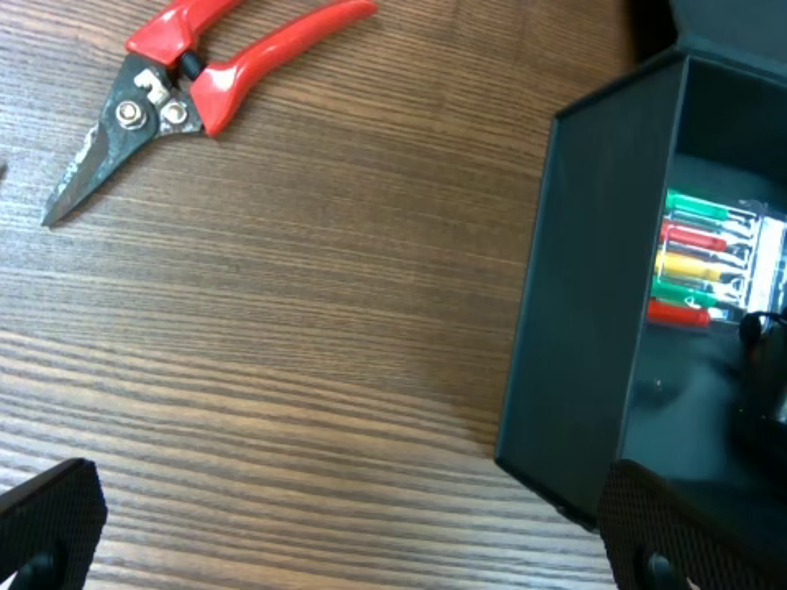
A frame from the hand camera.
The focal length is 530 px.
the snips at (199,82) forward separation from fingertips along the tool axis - 17 centimetres
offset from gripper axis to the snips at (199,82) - Left by 6 centimetres, up by 5 centimetres
